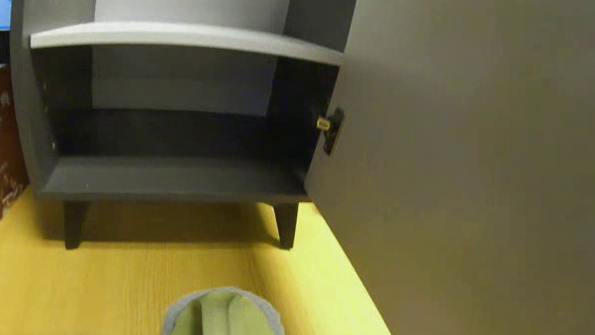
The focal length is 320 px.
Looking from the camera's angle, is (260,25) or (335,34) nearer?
(335,34)

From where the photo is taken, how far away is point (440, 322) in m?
0.21

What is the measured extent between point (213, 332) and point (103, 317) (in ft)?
0.86

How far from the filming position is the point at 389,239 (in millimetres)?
278

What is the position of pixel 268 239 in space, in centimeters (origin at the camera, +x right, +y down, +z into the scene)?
(-4.4, 13.1, 49.6)

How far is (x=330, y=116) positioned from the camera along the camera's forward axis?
0.37 metres

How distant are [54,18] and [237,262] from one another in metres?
0.45

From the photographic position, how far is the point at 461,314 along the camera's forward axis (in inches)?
7.52

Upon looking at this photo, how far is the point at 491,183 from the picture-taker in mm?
190

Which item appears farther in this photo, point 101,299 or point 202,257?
point 202,257

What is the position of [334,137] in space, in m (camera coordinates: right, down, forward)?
(0.043, -0.040, 0.367)

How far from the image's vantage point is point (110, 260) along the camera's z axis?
0.36 metres

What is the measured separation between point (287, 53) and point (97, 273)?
389 millimetres

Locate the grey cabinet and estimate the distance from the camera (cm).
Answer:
(174, 177), 37.6 cm

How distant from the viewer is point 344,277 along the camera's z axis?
467mm

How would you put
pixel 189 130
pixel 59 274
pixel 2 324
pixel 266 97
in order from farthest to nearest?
pixel 266 97
pixel 189 130
pixel 59 274
pixel 2 324

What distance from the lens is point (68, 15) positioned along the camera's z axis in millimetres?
304

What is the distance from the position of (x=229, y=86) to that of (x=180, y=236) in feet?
1.13

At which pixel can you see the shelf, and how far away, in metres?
(186, 36), 0.269 metres

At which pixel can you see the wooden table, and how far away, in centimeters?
[28, 318], 23.0 centimeters

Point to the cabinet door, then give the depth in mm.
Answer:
(481, 168), 198 mm
